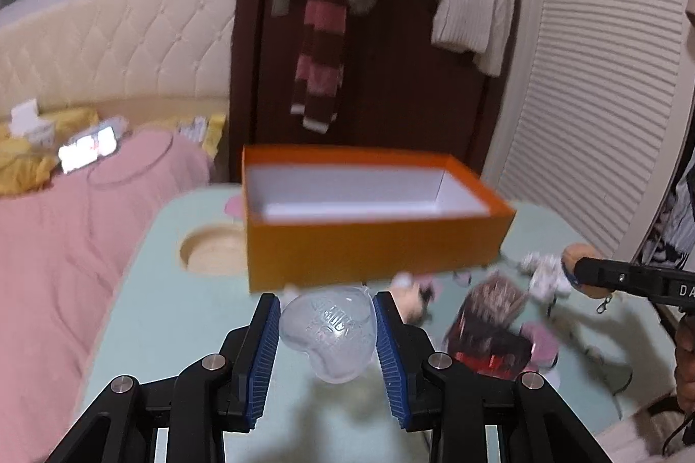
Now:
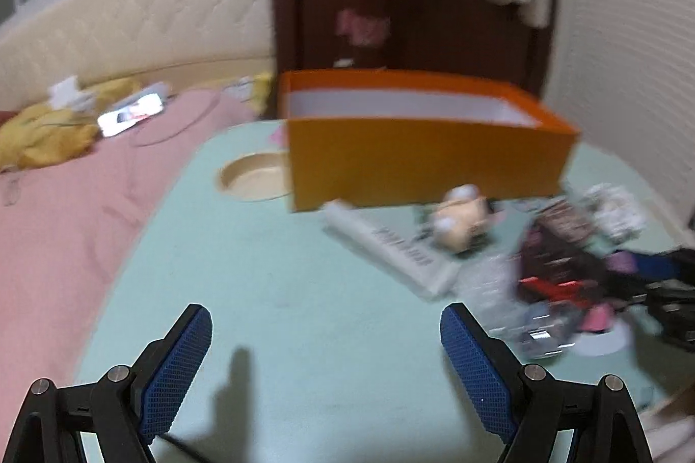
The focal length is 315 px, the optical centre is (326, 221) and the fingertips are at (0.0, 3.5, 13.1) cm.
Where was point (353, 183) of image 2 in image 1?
[305, 269]
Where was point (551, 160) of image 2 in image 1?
[488, 238]
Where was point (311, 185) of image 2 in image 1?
[265, 269]
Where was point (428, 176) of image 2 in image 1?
[373, 262]
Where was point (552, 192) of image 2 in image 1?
[488, 263]
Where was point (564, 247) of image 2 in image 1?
[487, 330]
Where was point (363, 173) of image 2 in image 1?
[313, 260]
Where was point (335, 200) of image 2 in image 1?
[287, 284]
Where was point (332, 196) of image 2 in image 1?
[285, 281]
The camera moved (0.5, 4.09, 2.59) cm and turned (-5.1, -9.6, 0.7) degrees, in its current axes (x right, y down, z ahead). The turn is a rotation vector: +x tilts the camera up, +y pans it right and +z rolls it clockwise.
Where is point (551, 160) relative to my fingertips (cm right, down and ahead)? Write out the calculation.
Match in image 1: (488, 238)
Lens distortion: too large to triangulate
Estimated depth ≈ 20.4 cm
Right of the camera ≈ 18.3 cm
Down from the camera ≈ -4.9 cm
Offset = (right, down, depth) − fingertips = (18.3, -4.9, 20.4) − (0.0, 3.5, 13.1) = (18.3, -8.4, 7.3) cm
Between the fingers? no
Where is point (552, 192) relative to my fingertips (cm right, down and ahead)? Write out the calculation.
Match in image 1: (488, 263)
Lens distortion: too large to triangulate
Estimated depth ≈ 22.9 cm
Right of the camera ≈ 20.3 cm
Down from the camera ≈ -2.5 cm
Offset = (right, down, depth) − fingertips = (20.3, -2.5, 22.9) − (0.0, 3.5, 13.1) = (20.3, -6.0, 9.8) cm
Between the fingers? no
